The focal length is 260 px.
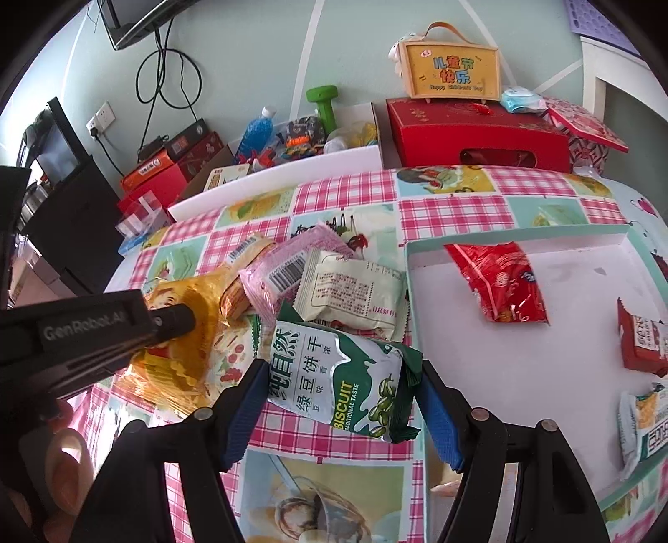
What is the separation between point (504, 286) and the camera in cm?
13.2

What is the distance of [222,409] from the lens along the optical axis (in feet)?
0.247

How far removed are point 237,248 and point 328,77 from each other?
50.8 cm

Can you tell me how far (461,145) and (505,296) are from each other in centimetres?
31.6

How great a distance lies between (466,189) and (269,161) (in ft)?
1.279

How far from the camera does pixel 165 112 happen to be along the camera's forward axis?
463 mm

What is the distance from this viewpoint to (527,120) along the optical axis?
29.7 centimetres

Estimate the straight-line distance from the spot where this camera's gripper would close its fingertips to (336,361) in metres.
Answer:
0.029

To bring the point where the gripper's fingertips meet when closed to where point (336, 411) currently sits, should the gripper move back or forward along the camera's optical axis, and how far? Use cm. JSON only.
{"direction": "back", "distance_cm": 3.4}

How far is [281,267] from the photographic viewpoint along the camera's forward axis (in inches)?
7.91

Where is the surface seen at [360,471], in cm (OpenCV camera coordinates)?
(1.4, 11.6, 13.9)

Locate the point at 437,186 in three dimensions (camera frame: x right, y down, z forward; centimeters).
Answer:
(11.4, -12.5, 26.2)

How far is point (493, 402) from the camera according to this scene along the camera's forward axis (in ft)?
0.453

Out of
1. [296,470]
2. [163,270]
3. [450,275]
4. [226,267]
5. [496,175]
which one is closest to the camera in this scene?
[296,470]

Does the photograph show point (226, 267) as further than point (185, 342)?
Yes

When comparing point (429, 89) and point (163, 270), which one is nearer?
point (163, 270)

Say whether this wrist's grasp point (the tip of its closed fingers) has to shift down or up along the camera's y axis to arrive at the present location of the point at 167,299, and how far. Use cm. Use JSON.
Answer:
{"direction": "up", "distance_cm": 3.3}

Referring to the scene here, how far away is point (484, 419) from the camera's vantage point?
6.7cm

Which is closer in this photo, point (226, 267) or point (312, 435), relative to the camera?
point (312, 435)

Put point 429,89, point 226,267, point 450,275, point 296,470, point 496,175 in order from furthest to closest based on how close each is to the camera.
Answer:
point 429,89
point 496,175
point 226,267
point 450,275
point 296,470

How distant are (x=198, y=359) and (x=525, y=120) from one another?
596 mm

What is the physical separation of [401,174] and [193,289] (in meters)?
0.265

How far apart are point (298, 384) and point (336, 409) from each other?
0.064 ft

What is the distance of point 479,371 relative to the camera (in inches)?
6.04

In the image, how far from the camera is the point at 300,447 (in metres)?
0.158

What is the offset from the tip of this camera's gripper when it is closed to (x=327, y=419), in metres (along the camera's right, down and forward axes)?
(-0.005, 0.014, -0.034)

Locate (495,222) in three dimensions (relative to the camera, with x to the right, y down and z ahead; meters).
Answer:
(0.161, -0.074, 0.222)
